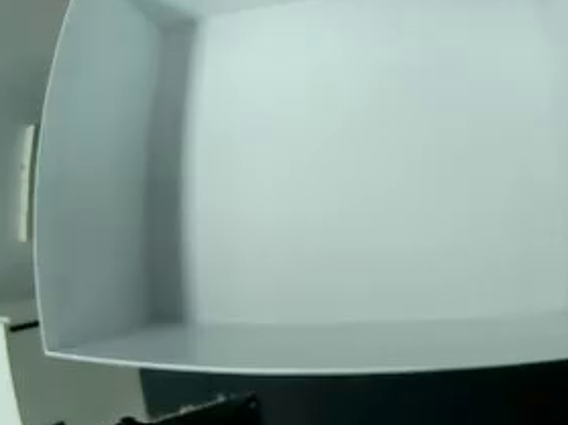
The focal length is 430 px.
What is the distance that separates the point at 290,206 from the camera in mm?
360

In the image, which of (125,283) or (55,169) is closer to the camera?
(55,169)

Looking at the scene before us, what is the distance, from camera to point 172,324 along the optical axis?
38.4 centimetres

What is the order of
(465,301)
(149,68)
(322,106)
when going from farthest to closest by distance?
1. (149,68)
2. (322,106)
3. (465,301)

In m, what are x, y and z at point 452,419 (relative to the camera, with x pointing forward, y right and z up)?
(0.307, 0.132, -0.173)

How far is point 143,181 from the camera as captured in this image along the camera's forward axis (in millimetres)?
401

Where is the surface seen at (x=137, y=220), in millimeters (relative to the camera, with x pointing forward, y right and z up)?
(388, -139, -5)

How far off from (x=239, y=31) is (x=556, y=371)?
422mm

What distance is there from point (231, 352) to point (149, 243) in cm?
18.3

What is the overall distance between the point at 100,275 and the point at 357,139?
0.239 m

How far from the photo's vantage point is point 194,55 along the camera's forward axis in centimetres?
40.5

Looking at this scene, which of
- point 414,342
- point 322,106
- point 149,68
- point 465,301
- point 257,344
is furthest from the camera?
point 149,68

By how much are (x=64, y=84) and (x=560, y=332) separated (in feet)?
1.278

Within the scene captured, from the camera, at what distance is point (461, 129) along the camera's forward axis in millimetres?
323

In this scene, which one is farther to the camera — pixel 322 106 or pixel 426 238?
pixel 322 106

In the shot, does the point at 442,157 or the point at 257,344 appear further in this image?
the point at 442,157

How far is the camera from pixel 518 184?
30.6 cm

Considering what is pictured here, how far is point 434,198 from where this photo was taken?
326 mm

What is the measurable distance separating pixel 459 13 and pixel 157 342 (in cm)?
36.3

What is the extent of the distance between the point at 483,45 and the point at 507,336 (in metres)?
0.245

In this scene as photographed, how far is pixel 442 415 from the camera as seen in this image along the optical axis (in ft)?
1.016

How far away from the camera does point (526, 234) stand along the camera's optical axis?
0.302m

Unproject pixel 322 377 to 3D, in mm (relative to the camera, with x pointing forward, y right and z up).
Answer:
(342, 28, -137)
